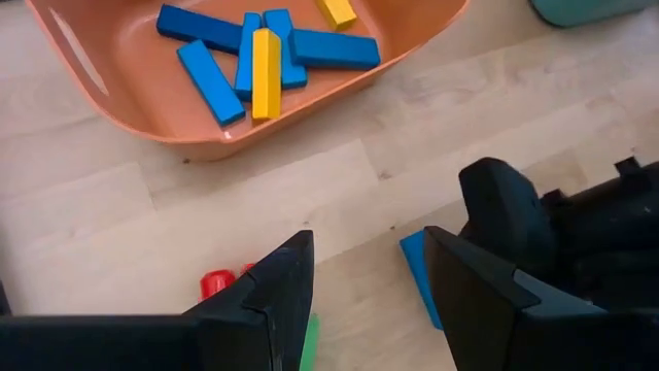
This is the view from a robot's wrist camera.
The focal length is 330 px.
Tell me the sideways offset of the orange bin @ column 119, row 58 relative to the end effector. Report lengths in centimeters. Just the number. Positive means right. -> -19.0
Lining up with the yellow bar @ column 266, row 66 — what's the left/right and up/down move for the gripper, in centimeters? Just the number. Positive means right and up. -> -6.7, +5.6
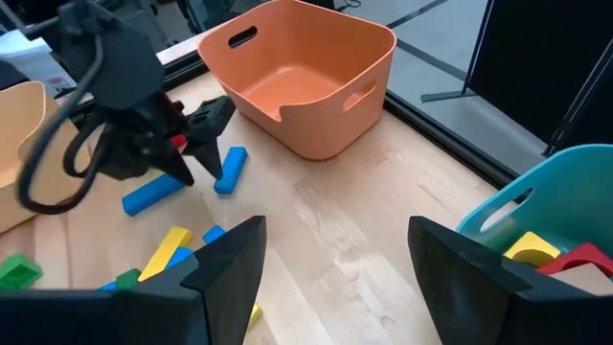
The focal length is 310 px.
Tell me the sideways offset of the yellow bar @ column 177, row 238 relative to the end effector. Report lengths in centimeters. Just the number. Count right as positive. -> -17.4
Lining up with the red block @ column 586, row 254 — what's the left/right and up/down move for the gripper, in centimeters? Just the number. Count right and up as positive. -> +23.3, -10.6
